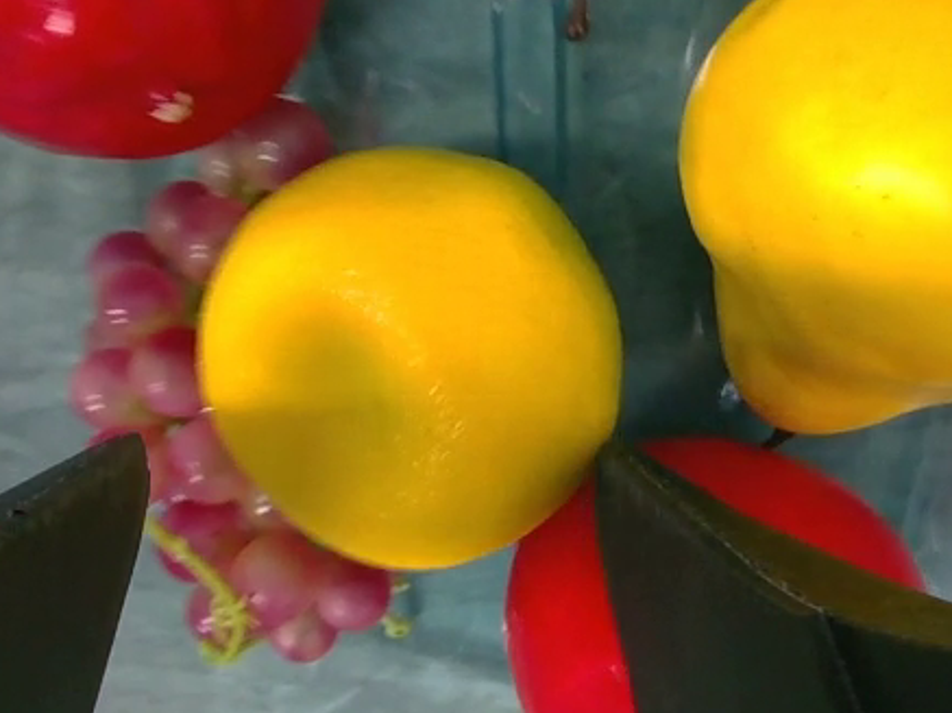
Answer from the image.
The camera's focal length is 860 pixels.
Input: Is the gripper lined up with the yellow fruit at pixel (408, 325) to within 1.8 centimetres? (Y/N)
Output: N.
